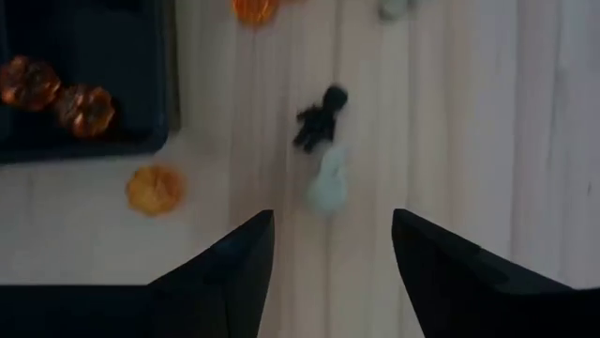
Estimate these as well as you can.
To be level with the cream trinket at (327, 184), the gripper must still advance 0.047m.
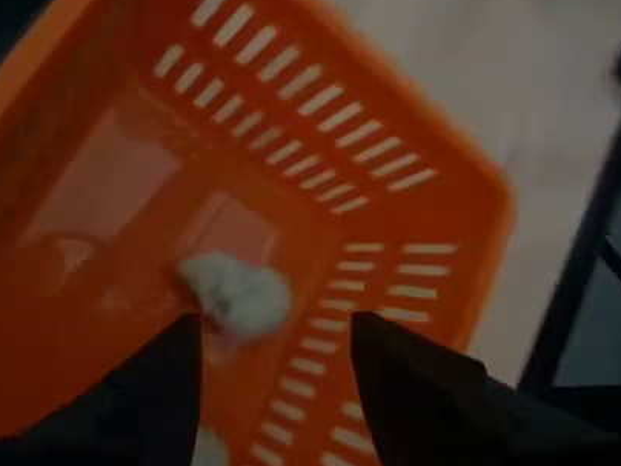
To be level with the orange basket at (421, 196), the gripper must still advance 0.043m.
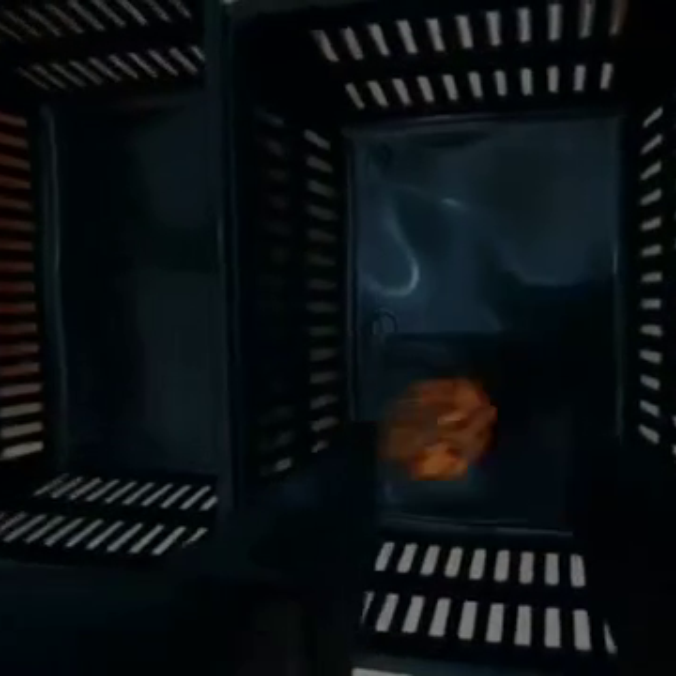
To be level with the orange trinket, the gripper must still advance 0.060m.
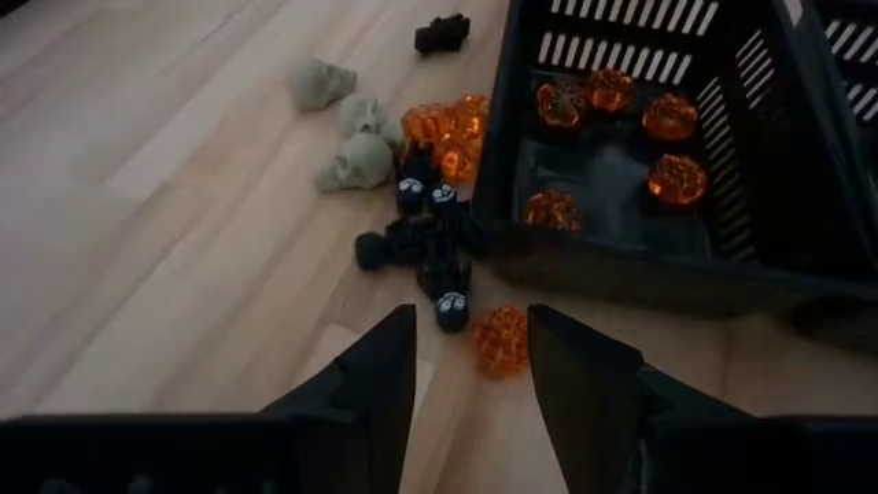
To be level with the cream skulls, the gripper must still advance 0.090m.
